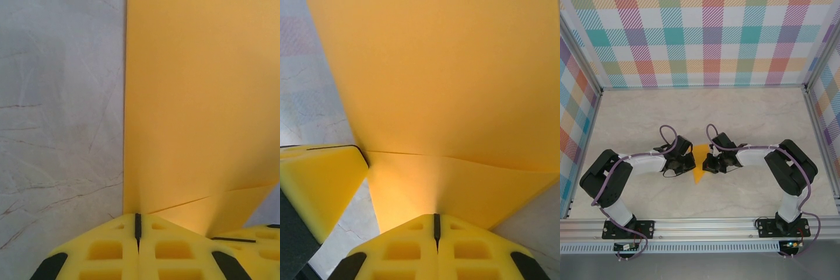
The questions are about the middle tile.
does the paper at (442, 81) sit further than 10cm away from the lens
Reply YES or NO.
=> NO
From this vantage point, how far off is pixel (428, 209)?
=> 9.6cm
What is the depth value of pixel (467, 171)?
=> 7.5cm
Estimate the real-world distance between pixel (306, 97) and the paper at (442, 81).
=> 10.4cm
